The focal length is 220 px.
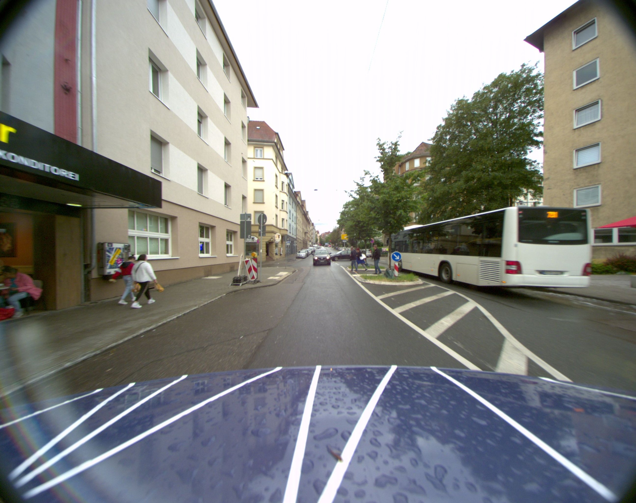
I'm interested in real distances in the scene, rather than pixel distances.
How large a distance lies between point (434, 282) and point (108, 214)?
45.5 ft

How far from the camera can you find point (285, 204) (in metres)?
38.3

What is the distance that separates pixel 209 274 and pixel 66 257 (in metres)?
7.91

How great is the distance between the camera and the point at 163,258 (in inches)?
412

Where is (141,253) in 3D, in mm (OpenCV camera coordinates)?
(-7529, -30, 9484)

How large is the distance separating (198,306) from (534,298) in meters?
11.7

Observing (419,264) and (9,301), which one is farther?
(419,264)

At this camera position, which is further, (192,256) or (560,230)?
(192,256)

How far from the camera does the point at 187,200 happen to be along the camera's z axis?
11.7 m

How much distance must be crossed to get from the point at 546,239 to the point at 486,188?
16.0 m

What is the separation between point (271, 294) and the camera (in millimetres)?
8970

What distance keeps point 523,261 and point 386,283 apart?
451cm

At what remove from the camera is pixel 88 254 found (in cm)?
676

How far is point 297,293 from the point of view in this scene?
8977mm

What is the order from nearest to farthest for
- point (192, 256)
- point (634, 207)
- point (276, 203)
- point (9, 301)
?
point (9, 301) < point (192, 256) < point (634, 207) < point (276, 203)

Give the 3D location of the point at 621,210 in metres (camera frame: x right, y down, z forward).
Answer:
(18.33, -2.62, 13.54)

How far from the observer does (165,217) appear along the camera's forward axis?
1042cm

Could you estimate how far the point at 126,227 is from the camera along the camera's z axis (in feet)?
26.9

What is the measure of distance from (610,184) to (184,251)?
25.5 metres

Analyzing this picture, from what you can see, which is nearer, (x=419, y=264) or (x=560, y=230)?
(x=560, y=230)

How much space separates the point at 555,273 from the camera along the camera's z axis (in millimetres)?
6344

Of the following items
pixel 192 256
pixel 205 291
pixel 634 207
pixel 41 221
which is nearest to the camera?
pixel 41 221

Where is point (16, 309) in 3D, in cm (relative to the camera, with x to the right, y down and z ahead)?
(-739, 135, 545)
